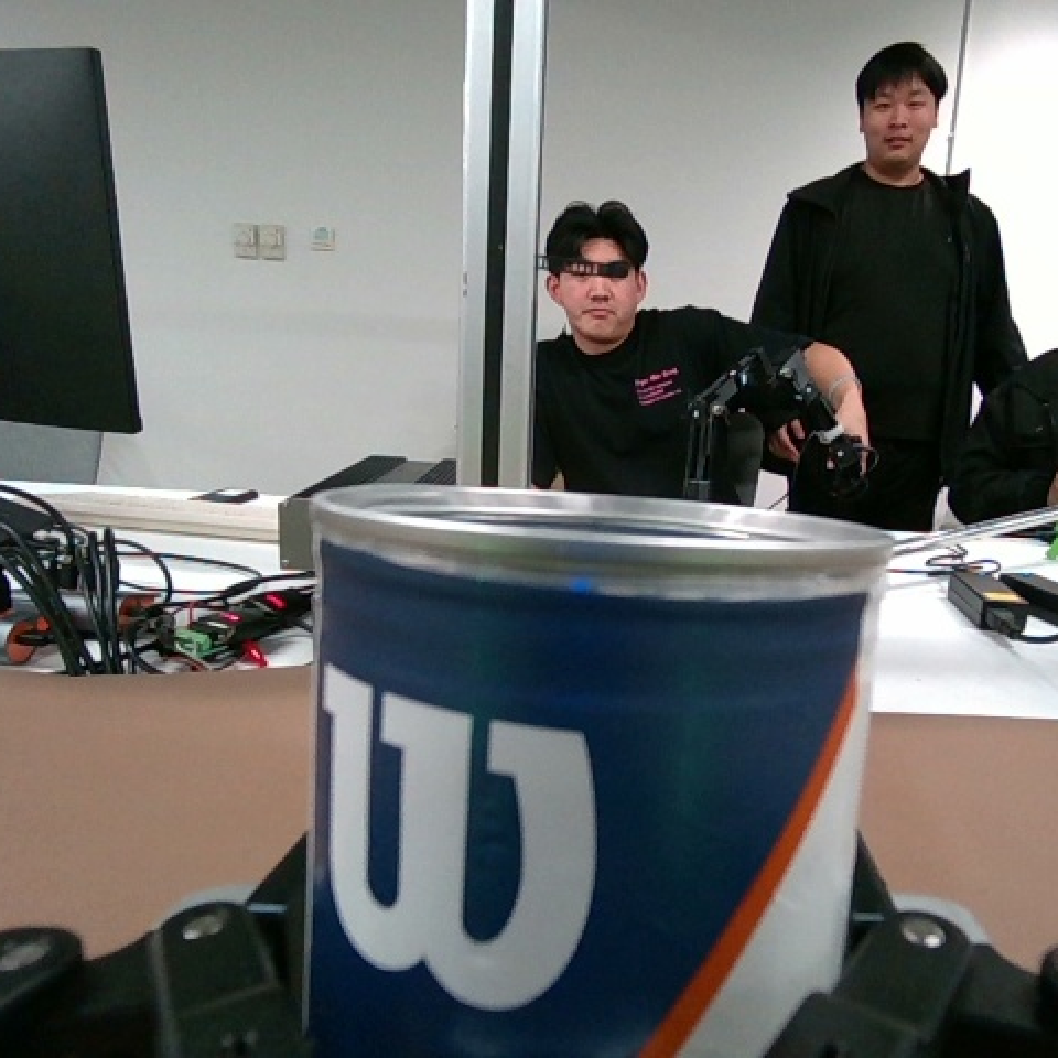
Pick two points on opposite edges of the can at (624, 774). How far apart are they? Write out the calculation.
Physical size ≈ 6.3 cm
Edge pixels: (317, 770), (859, 778)
Apparent size = √((859 − 317)² + (778 − 770)²) = 542 px
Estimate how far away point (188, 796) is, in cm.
41.9
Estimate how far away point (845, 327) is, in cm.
171.3
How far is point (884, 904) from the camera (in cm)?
12.1
